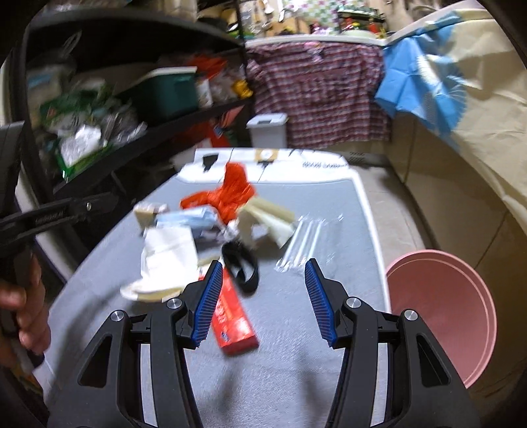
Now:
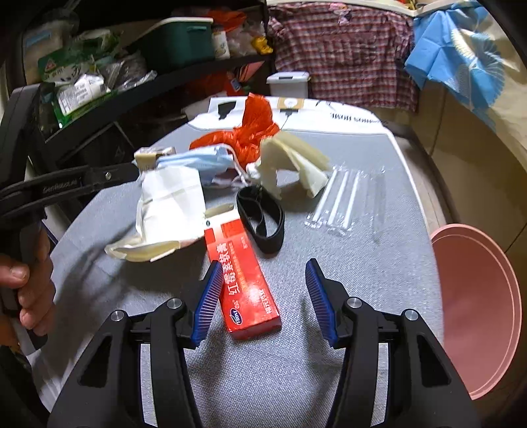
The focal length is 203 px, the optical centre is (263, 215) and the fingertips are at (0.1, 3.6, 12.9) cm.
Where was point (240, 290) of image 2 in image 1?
[226, 318]
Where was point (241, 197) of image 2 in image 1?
[225, 250]
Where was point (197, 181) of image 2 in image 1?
[190, 237]
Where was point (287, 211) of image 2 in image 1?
[260, 259]
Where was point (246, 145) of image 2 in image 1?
[228, 204]
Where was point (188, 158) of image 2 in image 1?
[181, 218]
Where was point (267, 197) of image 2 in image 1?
[244, 250]
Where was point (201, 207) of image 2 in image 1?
[194, 259]
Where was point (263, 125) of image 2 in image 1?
[240, 187]
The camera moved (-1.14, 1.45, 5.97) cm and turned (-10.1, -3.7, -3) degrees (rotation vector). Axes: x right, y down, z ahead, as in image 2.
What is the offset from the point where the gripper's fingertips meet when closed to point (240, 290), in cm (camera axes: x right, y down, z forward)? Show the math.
Match in image 1: (226, 318)
Lens distortion: too large to triangulate
Depth ≈ 12.5 cm
Right of the camera ≈ -1.5 cm
Down from the camera ≈ 4.8 cm
From the fingertips = (right, down, depth) - fingertips = (-1.5, 4.8, 12.5) - (0.1, 3.6, 12.9) = (-1.6, 1.2, -0.4) cm
Is that point where the fingertips would close? maybe
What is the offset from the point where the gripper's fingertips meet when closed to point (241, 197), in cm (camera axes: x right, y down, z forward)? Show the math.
Match in image 1: (225, 250)
Lens distortion: too large to triangulate
Depth ≈ 19.0 cm
Right of the camera = (x - centre x) * depth / focal length = (241 - 263) * 19.0 / 203 = -2.1 cm
Down from the camera = (y - centre y) * depth / focal length = (197 - 215) * 19.0 / 203 = -1.7 cm
From the fingertips = (right, down, depth) - fingertips = (-2.1, -1.7, 19.0) - (0.1, 3.6, 12.9) = (-2.2, -5.3, 6.1) cm
Is that point where the fingertips would close? no
